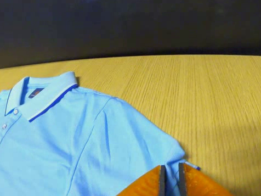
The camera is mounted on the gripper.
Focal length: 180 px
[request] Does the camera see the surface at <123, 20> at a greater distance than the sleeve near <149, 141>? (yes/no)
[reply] yes
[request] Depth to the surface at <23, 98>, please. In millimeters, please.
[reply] 301mm
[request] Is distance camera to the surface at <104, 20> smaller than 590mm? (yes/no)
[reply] yes
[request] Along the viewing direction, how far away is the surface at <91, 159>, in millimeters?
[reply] 175mm
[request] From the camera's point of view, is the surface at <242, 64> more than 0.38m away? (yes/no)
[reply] no
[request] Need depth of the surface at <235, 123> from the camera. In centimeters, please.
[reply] 15.6cm
